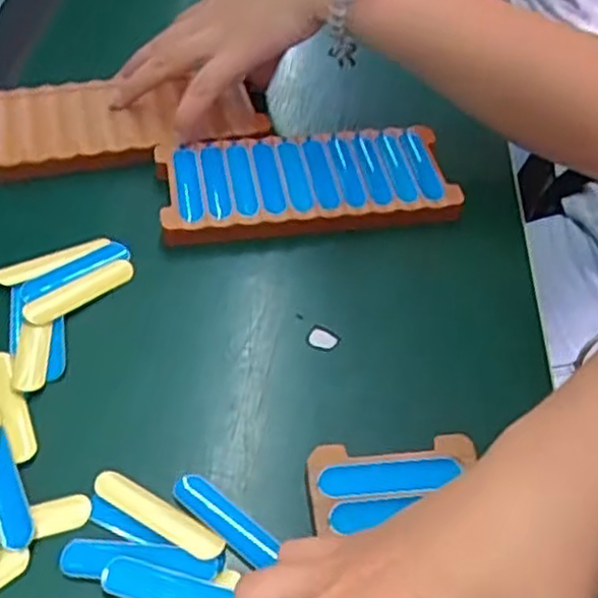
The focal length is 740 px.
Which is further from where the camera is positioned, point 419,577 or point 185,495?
point 185,495

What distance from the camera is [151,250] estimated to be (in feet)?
1.38

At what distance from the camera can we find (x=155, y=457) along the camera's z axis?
0.34 meters

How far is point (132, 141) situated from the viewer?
1.475 feet

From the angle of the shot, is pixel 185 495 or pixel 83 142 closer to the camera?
pixel 185 495

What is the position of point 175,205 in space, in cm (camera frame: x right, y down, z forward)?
(-7.0, -5.2, 41.6)

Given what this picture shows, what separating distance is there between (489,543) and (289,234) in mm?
230

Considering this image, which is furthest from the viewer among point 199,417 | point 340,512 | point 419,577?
point 199,417

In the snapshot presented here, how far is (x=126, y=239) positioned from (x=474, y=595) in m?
0.27

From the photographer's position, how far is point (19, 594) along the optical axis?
11.55 inches

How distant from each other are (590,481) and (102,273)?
0.857ft

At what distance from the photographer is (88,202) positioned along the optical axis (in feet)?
1.41

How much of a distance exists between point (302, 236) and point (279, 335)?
69mm

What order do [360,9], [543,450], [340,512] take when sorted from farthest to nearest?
[360,9] → [340,512] → [543,450]

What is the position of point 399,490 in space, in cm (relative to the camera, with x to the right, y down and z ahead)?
(4.2, 8.1, 31.7)

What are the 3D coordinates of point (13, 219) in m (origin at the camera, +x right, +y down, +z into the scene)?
(-0.163, -0.046, 0.421)

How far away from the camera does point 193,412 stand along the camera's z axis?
35.4cm

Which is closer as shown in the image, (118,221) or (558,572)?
(558,572)

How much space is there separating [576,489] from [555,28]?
27.7 cm

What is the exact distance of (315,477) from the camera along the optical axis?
1.050 ft

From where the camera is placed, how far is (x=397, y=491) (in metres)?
0.32

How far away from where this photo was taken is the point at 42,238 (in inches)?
16.30

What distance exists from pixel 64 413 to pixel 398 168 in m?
0.23
